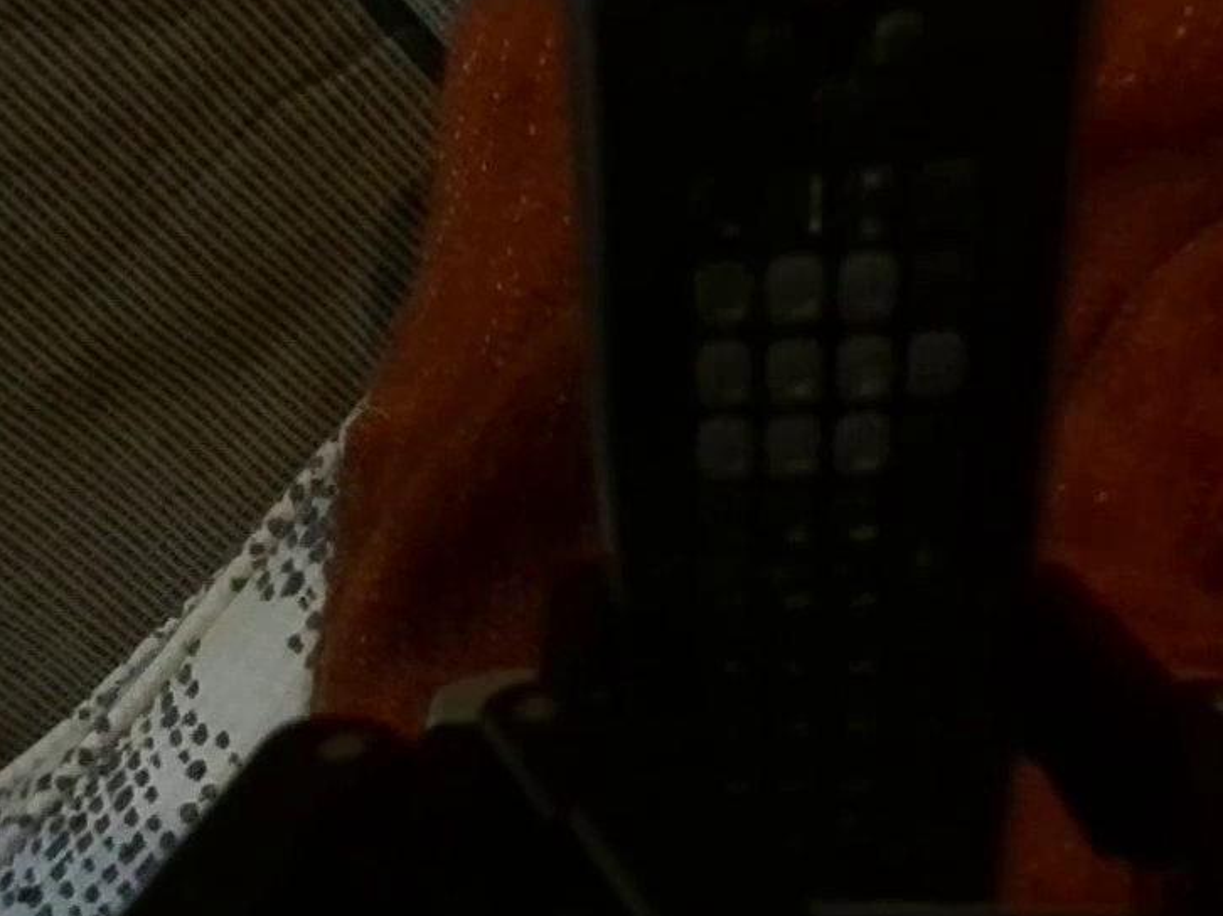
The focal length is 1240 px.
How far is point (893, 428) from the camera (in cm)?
12.8
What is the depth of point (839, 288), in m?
0.120
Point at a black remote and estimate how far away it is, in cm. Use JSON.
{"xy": [829, 26], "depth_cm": 10.8}
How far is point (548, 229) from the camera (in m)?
0.297
